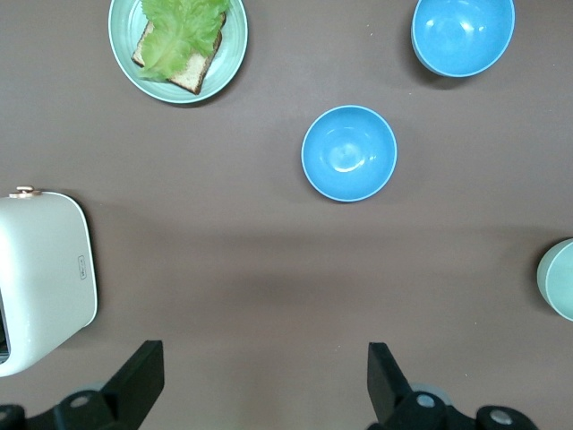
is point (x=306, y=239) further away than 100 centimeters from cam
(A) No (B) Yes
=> (A)
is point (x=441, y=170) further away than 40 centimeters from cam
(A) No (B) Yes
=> (B)
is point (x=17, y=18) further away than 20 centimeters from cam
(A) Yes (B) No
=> (A)
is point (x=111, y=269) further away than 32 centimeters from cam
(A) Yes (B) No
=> (A)
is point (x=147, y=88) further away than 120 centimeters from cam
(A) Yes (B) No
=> (B)
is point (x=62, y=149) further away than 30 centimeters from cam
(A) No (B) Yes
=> (B)
